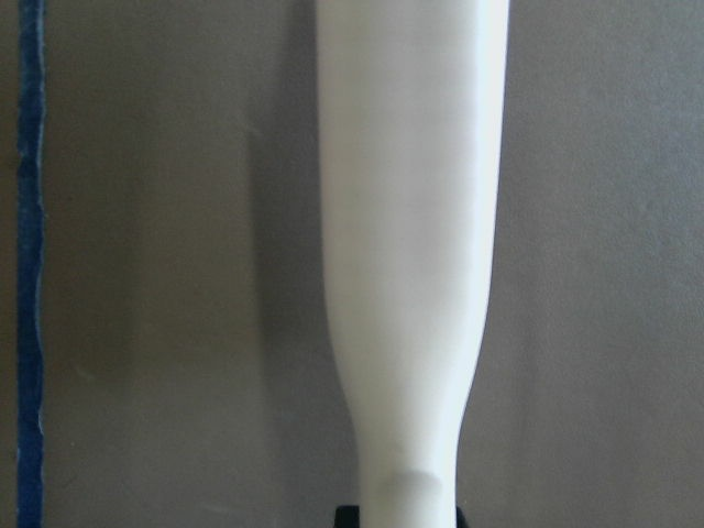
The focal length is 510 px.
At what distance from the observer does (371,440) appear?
0.118 metres

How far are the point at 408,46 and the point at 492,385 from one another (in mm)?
130

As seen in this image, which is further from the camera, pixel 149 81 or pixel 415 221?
pixel 149 81

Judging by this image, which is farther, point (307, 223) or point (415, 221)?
point (307, 223)

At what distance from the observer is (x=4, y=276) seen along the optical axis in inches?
7.30

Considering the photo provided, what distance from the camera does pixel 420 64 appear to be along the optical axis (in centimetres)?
11.6

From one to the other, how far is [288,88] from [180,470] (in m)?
0.149

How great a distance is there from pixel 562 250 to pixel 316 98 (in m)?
0.106

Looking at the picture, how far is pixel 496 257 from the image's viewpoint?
189 millimetres

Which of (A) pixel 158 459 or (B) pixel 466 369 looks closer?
(B) pixel 466 369

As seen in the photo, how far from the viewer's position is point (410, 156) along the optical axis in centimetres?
11.6

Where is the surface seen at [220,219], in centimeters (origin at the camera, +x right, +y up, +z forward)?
(-4.8, 1.6, 18.5)

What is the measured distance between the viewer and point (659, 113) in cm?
18.5

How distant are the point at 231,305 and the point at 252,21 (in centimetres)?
10.2

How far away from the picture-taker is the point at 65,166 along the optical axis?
182 millimetres

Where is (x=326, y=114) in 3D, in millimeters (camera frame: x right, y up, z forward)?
(-7, 36, 125)

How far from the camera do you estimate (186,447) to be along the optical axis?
0.194 metres

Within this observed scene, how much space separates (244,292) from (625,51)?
16.3 cm

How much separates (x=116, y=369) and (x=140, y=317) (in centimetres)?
2.2

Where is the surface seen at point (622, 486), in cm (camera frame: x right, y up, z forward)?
(10.6, -8.8, 19.9)

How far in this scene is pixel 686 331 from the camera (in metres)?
0.194
